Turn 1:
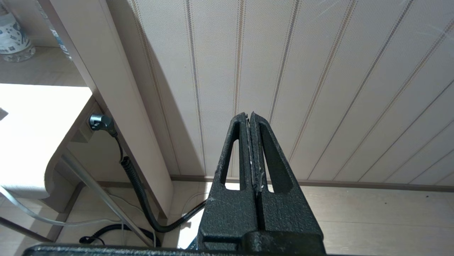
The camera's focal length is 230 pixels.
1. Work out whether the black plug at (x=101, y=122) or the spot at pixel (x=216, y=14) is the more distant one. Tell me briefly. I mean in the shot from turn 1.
Probably the spot at pixel (x=216, y=14).
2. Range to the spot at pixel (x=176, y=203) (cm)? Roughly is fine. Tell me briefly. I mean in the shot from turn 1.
I'd say 109 cm.
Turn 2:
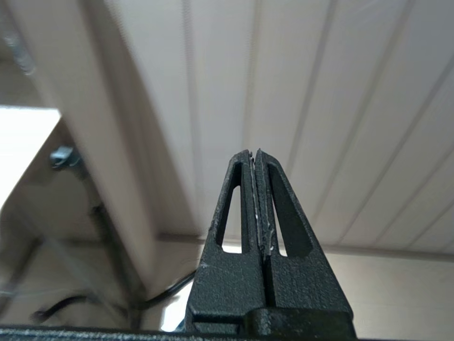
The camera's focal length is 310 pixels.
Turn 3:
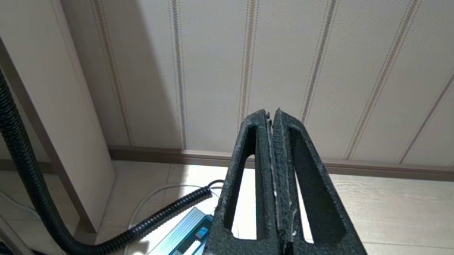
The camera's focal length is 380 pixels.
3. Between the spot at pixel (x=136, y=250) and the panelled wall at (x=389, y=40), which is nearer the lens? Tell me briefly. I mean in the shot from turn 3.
The panelled wall at (x=389, y=40), by the look of it.
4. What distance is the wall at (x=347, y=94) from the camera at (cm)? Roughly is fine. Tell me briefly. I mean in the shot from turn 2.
The depth is 60 cm.
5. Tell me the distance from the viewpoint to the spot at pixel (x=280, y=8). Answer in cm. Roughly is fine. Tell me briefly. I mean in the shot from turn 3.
Roughly 59 cm.
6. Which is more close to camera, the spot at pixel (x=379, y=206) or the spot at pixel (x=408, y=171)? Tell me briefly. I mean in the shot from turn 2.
The spot at pixel (x=408, y=171), I think.
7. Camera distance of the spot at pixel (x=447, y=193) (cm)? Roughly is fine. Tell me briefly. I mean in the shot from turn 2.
Roughly 79 cm.
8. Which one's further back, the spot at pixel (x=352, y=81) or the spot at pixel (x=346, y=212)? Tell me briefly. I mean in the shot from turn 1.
Looks like the spot at pixel (x=346, y=212).
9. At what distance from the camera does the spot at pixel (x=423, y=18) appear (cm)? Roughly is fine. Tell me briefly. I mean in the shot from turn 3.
57 cm, roughly.
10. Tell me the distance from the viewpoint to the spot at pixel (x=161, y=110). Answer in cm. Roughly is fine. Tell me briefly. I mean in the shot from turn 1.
That's 79 cm.
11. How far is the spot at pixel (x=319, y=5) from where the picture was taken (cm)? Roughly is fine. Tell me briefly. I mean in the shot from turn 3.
Roughly 58 cm.
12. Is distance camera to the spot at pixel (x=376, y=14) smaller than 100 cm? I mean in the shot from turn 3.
Yes
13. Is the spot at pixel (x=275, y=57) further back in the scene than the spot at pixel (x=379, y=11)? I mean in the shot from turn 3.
Yes
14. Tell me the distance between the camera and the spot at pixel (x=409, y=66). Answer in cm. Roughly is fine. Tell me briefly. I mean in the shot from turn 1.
Roughly 58 cm.
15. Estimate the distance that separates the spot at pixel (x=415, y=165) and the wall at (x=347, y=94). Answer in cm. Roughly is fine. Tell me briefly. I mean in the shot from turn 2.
Best guess: 28 cm.
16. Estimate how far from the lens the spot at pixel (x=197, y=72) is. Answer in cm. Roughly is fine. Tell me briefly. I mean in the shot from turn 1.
The depth is 65 cm.
